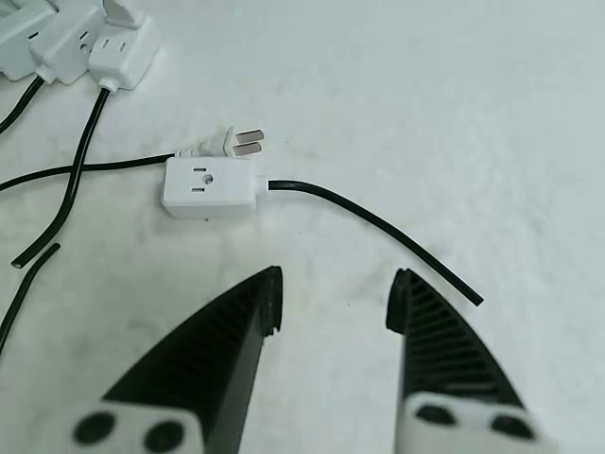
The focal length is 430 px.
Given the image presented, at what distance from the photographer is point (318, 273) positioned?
22.2cm

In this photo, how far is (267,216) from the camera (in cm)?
23.5

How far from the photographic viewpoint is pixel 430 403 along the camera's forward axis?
0.080 meters

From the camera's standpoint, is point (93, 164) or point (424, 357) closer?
point (424, 357)

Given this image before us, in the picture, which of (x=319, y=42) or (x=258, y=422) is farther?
(x=319, y=42)

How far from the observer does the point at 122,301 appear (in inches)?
8.70

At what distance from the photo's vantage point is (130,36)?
261 mm

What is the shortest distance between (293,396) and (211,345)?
0.115 meters

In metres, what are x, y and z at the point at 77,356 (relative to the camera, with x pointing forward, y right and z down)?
(0.212, -0.115, 0.064)

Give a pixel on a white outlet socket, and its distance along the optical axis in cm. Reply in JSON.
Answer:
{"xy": [208, 186], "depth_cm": 22.1}

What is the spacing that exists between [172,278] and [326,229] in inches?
3.37

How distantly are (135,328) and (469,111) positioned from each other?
22.2 centimetres

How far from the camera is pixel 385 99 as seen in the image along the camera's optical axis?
26.1cm

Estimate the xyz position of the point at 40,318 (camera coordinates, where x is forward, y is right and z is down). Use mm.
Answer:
(219, -139, 47)

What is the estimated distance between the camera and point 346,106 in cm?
26.0

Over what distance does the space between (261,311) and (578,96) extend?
0.800ft

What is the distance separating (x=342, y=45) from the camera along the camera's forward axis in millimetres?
277
